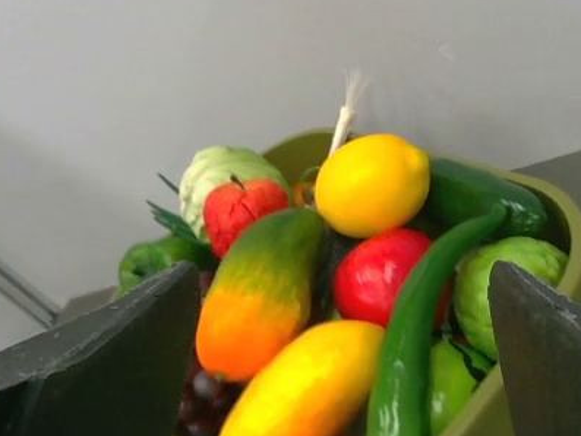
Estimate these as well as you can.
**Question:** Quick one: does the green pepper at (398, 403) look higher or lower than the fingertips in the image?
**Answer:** lower

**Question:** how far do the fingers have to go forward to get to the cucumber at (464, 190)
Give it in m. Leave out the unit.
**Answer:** 0.163

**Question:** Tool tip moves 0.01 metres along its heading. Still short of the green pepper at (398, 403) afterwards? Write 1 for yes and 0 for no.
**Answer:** 1

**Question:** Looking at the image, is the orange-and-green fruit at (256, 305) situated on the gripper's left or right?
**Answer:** left

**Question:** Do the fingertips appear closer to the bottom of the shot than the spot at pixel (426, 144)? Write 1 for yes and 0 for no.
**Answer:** 1

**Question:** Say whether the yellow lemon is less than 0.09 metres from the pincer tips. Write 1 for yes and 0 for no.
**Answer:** 0

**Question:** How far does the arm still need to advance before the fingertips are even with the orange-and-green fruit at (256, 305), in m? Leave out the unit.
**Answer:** 0.086

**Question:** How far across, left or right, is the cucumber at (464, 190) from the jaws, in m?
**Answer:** right by 0.073

